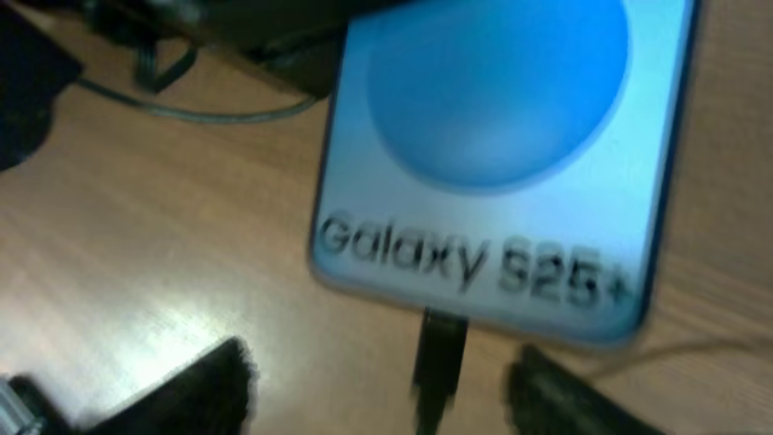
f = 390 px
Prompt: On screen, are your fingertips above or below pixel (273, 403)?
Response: above

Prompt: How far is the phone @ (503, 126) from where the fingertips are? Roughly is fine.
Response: around 6 cm

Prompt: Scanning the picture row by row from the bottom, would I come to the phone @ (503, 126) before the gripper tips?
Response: no

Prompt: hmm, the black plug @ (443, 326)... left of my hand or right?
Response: right

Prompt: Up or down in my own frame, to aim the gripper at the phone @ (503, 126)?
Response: up

